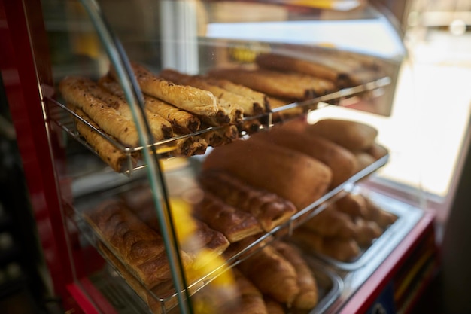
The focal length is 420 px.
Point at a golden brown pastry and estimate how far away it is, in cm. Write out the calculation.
Location: (273, 169)
Endpoints: (210, 153), (329, 184)
Size in the image = sqrt((329 - 210)^2 + (184 - 153)^2) = 123 px
Real size: about 17.8 cm
Depth = focal length * real size / size in the image = 420 * 17.8 / 123 = 60.8 cm
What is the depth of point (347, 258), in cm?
68.0
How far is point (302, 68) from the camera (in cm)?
66.8
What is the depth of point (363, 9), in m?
0.81
